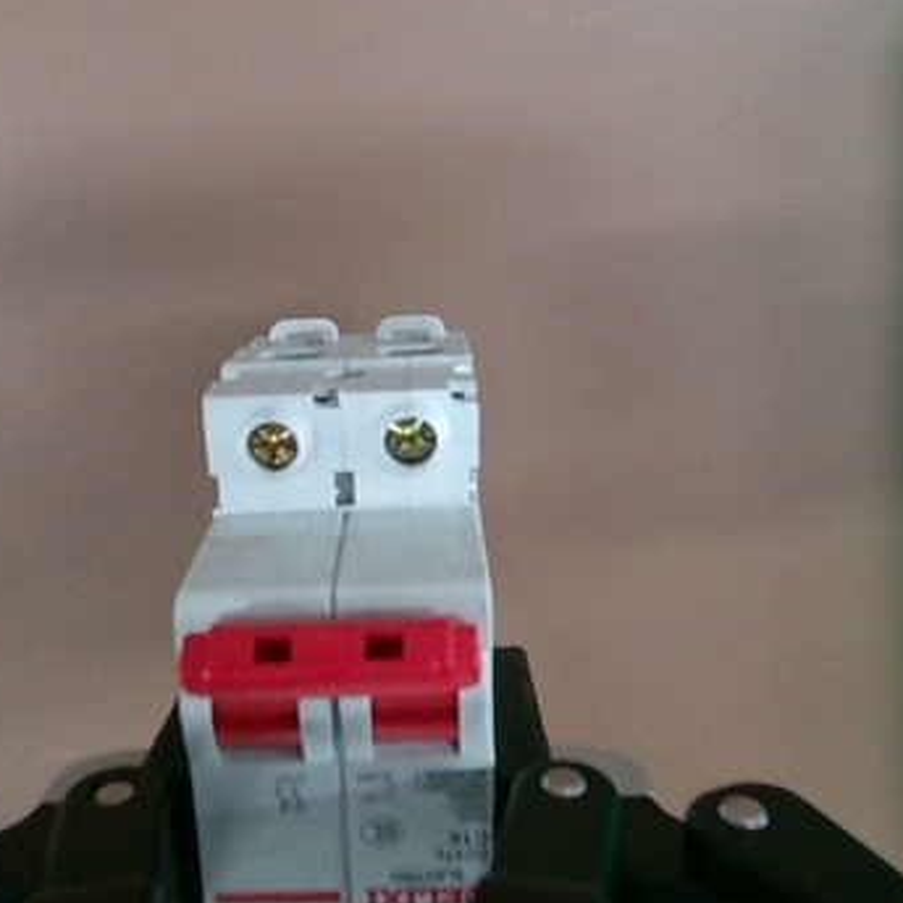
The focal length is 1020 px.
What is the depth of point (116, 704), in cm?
27.4
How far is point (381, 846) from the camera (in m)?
0.118
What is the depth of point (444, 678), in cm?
10.8
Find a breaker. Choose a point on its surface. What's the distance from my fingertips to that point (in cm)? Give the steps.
Where the fingertips would meet: at (362, 699), depth ≈ 16.4 cm
Breaker: at (332, 620), depth ≈ 11.3 cm
Ahead = object depth - fingertip depth = 11.3 - 16.4 = -5.1 cm
Right of the fingertips ≈ 0.0 cm
Down from the fingertips ≈ -2.7 cm
Total distance = √(ahead² + right² + down²) = √((-5.1)² + 0.0² + (-2.7)²) = 5.8 cm
